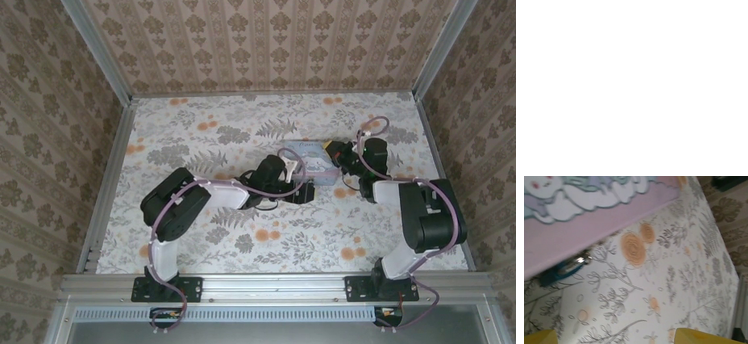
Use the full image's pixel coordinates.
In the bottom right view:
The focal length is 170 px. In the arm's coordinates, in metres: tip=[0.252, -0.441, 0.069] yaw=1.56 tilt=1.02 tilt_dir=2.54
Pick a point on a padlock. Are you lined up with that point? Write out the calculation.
Padlock: at (562, 267)
Spot straight below the gripper: (573, 336)
Error right in the picture ≈ -0.027 m
Error up in the picture ≈ 0.037 m
Picture right, in the arm's axes = (cos(yaw), sin(yaw)) = (cos(1.56), sin(1.56)) = (0.011, 1.000)
Picture up, in the arm's axes = (-sin(yaw), cos(yaw)) = (-1.000, 0.011)
Move = error right × picture right + error up × picture up = -0.027 × (0.011, 1.000) + 0.037 × (-1.000, 0.011) = (-0.037, -0.027) m
New position = tip + move = (0.252, -0.441) + (-0.037, -0.027) = (0.215, -0.468) m
Length of the move = √((-0.037)² + (-0.027)²) = 0.046 m
Lined up (within 0.02 m)? 0.046 ≥ 0.02, so no
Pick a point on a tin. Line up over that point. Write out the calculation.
Tin: at (536, 232)
Spot straight below the gripper: (573, 336)
Error right in the picture ≈ -0.055 m
Error up in the picture ≈ 0.028 m
Picture right, in the arm's axes = (cos(yaw), sin(yaw)) = (cos(1.56), sin(1.56)) = (0.011, 1.000)
Picture up, in the arm's axes = (-sin(yaw), cos(yaw)) = (-1.000, 0.011)
Move = error right × picture right + error up × picture up = -0.055 × (0.011, 1.000) + 0.028 × (-1.000, 0.011) = (-0.029, -0.055) m
New position = tip + move = (0.252, -0.441) + (-0.029, -0.055) = (0.223, -0.496) m
Length of the move = √((-0.029)² + (-0.055)²) = 0.062 m
Lined up before the move (within 0.02 m)? 0.062 ≥ 0.02, so no
